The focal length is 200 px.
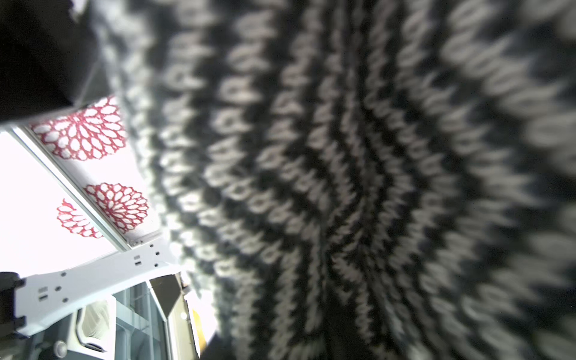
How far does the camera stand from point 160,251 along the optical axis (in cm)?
35.1

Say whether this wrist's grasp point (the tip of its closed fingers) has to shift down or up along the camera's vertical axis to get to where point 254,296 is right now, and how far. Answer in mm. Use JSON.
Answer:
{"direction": "up", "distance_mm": 21}

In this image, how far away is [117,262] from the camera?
31.5 centimetres

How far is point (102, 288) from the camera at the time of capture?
0.292 m

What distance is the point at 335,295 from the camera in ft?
0.225

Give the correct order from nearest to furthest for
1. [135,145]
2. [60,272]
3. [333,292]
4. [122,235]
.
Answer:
1. [135,145]
2. [333,292]
3. [60,272]
4. [122,235]

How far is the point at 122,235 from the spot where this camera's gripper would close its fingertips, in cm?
81.5

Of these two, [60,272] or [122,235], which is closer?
[60,272]

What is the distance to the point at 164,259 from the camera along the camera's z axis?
34.7 cm

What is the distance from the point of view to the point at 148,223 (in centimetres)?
71.8

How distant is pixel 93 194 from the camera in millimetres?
579

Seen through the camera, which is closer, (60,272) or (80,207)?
(60,272)

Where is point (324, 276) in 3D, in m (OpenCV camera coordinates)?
(0.013, 0.030, 0.065)

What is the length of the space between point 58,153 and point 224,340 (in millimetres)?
696

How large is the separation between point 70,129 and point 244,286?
66.8 cm

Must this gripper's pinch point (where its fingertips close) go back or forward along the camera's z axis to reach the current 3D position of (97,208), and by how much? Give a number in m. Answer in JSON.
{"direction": "forward", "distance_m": 0.501}

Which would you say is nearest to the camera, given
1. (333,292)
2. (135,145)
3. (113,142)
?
(135,145)

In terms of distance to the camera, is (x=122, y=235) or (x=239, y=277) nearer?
(x=239, y=277)

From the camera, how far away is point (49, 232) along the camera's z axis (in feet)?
1.885

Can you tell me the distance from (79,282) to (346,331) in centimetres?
38.9

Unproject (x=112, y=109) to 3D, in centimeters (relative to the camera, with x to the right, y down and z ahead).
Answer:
(-42.8, -15.4, 49.4)

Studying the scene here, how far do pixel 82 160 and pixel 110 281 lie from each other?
0.394m

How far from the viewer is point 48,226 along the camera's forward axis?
1.854ft

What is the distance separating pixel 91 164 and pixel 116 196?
0.382 feet

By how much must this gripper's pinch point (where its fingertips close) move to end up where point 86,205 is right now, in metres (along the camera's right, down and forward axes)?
(-0.561, 0.025, 0.469)

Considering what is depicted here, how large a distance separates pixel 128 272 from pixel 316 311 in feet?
1.228

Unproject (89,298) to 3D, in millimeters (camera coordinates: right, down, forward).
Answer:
(-276, 160, 283)
